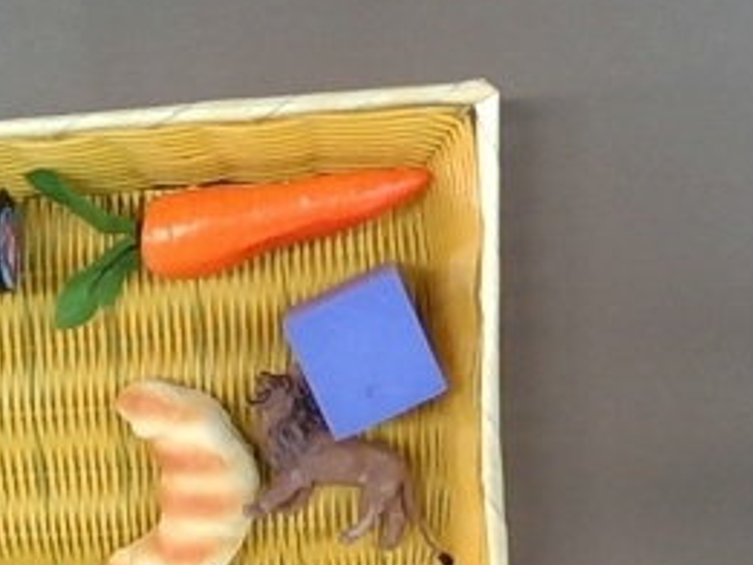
Is the width of the purple block @ [359, 338] smaller than 4 in? Yes.
Centring the carrot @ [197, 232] horizontally in the frame: does it need to travel right or left? Right.
In comparison with the carrot, is the purple block @ [359, 338] positioned left or right in the photo? Right.
